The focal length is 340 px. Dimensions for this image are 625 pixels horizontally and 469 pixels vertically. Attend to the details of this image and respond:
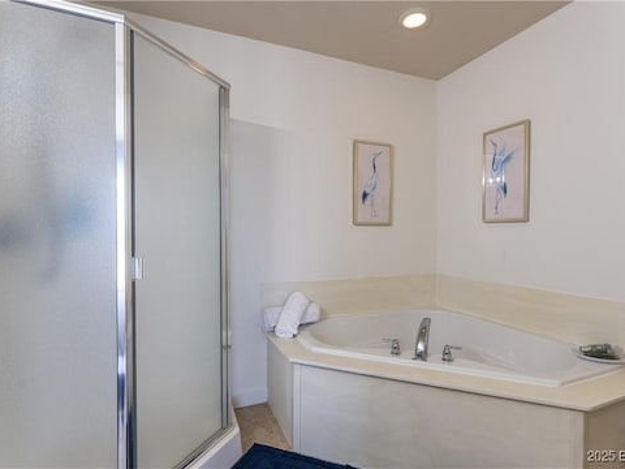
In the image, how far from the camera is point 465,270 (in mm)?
2511

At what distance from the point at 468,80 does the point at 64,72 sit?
2.42 m

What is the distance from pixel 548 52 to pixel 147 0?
2.27 meters

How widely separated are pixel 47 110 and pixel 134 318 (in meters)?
0.76

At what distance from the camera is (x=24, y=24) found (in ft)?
3.67

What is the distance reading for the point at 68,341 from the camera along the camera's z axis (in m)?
1.21

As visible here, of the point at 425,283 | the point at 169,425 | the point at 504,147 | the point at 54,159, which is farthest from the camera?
the point at 425,283

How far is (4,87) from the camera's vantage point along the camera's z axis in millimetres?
1111

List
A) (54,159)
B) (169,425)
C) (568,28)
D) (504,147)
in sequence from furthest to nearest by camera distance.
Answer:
(504,147)
(568,28)
(169,425)
(54,159)

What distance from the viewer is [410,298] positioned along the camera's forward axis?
2704 millimetres

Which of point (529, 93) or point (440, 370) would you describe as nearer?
point (440, 370)

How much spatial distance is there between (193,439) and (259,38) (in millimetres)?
2293

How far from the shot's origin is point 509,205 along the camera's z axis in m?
2.15

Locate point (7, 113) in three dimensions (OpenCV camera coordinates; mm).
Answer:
(-951, -377, 1114)

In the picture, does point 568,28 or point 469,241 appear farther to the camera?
point 469,241

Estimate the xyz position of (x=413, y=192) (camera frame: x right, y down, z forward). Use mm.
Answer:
(812, -339, 2707)

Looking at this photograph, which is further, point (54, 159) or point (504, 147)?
point (504, 147)

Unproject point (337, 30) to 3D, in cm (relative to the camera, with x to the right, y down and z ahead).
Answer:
(16, -126, 211)

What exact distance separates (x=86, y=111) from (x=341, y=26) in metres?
1.53

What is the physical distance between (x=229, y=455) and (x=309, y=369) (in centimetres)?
54

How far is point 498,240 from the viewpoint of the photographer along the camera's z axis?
7.36 feet

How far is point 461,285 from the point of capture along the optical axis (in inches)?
99.7

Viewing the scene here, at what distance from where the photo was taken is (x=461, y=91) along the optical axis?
2.52 m
